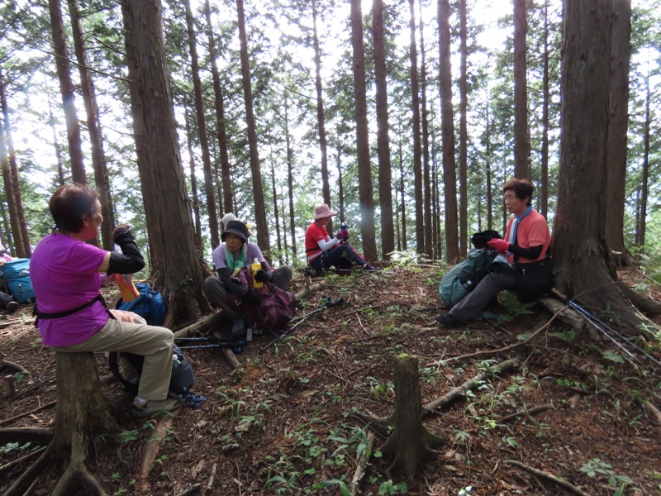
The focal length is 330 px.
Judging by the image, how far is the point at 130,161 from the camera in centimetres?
1439

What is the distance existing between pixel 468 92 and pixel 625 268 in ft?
34.2

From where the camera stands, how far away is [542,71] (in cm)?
1435

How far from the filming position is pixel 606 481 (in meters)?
2.09

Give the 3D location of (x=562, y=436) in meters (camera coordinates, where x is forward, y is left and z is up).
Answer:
(2.48, -1.73, -1.41)

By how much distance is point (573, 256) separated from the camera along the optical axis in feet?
13.5

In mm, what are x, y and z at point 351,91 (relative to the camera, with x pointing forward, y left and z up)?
(14766, -939, 6976)

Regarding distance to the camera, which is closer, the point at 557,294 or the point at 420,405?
the point at 420,405

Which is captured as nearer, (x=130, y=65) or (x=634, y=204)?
(x=130, y=65)

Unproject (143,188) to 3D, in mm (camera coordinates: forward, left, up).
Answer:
(8445, 4769, 1526)

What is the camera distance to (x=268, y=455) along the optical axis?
2582 mm

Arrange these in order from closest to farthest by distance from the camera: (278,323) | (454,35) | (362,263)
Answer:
(278,323) → (362,263) → (454,35)

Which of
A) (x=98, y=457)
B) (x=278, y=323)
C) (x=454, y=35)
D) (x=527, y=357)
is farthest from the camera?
(x=454, y=35)

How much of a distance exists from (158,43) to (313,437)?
17.1ft

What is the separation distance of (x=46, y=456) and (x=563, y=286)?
551 cm

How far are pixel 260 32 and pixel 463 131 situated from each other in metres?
8.93

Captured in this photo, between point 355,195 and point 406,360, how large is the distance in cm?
2263

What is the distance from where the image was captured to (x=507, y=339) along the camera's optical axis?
3820 millimetres

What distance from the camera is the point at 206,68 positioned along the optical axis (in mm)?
13117

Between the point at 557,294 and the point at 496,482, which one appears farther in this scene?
the point at 557,294

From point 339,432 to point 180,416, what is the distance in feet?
5.17

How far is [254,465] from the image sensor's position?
2516mm

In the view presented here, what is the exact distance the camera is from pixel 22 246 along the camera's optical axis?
577 inches
